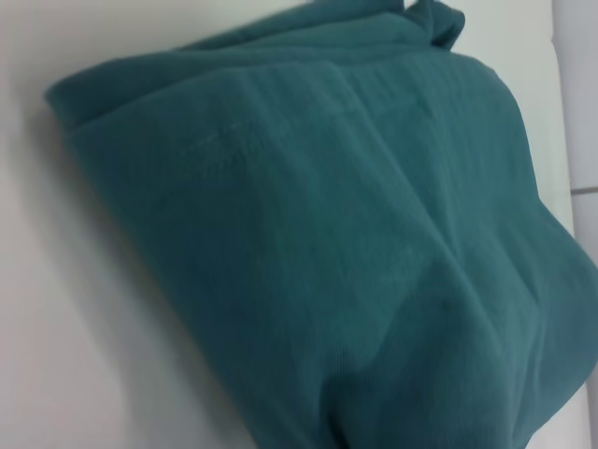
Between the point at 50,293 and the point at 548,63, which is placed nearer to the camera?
the point at 50,293

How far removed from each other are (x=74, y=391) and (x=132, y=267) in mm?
35

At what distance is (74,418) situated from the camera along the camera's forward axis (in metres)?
0.140

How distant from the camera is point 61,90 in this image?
142 millimetres

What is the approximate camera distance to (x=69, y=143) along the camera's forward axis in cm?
14.5

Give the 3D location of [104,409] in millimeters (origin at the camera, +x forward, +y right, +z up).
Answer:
(146, -48, -46)

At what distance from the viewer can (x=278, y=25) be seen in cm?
22.3

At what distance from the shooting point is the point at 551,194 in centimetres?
59.2

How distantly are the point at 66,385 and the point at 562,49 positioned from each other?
0.718 m

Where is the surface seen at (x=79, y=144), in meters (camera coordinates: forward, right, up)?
(0.146, -0.054, 0.021)

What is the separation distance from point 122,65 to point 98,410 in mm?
92

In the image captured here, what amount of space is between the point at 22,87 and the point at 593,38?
0.701 metres

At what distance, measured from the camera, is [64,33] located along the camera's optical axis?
0.146 meters

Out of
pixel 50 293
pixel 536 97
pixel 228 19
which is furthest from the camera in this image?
pixel 536 97

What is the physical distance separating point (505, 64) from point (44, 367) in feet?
1.538

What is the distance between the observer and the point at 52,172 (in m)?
0.141

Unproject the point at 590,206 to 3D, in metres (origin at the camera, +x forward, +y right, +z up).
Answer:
(0.658, 0.341, 0.024)

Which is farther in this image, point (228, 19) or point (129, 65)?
point (228, 19)

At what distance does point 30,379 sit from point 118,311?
2.8 centimetres

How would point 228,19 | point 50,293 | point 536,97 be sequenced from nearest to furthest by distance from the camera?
point 50,293, point 228,19, point 536,97

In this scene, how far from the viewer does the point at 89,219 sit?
0.484 ft

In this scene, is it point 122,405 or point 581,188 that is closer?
point 122,405

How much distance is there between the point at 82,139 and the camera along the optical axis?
0.480ft
